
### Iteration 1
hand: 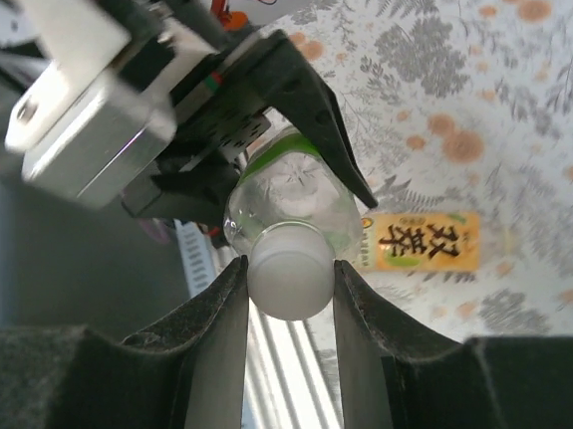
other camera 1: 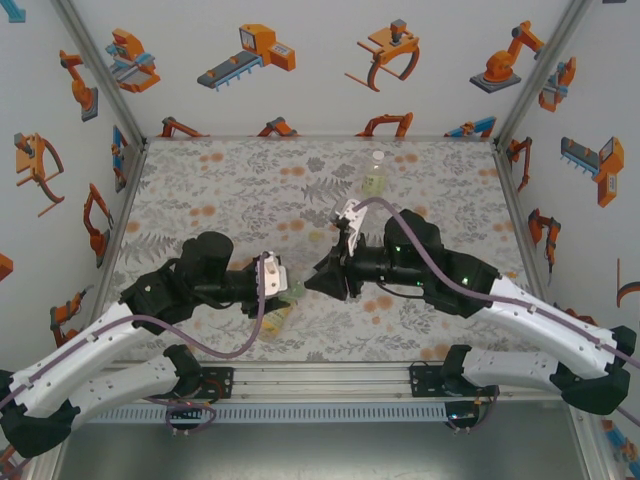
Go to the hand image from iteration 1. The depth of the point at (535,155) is 43.3cm.
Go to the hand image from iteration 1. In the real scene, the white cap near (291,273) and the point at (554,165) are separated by 41.9cm, point to point.

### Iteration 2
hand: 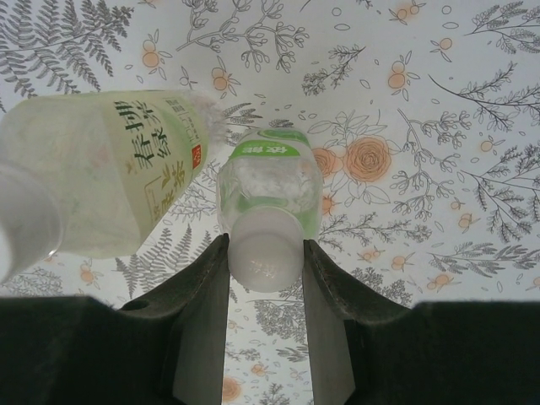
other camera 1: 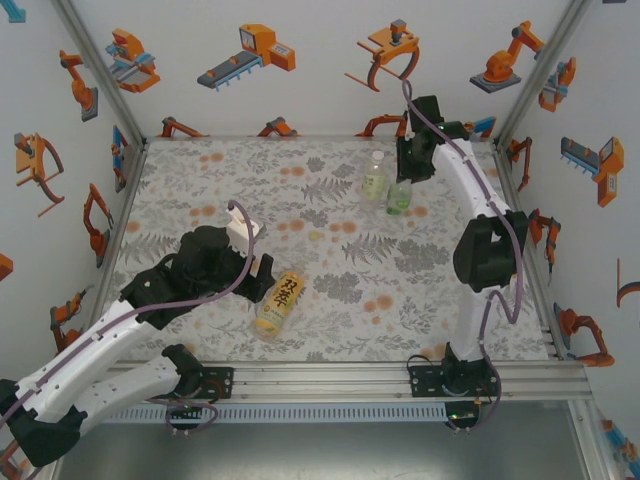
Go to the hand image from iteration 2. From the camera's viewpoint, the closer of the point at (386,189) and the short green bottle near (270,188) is the short green bottle near (270,188).
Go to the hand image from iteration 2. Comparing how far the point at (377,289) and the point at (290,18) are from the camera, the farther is the point at (377,289).
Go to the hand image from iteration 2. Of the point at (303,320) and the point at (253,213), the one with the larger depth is the point at (303,320).
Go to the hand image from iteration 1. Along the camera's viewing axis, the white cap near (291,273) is 13.6cm out.
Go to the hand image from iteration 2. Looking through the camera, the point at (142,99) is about 14.8cm away.
